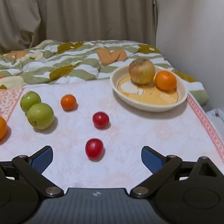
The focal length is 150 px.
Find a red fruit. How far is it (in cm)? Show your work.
Pixel: (94, 149)
Edge pixels: (94, 138), (94, 159)
Size in the image = 159 - 138 = 21 px
True size ≈ 3.4 cm
Depth = focal length · true size / size in the image = 150 · 3.4 / 21 = 24.3 cm
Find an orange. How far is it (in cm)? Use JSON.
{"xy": [166, 80], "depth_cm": 33.7}
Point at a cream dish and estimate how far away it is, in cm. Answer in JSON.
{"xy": [164, 107], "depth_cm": 27.3}
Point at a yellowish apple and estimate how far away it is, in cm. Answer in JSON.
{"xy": [142, 71], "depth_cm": 34.3}
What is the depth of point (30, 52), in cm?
107.4
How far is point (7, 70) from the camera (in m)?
0.885
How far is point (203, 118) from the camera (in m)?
0.273
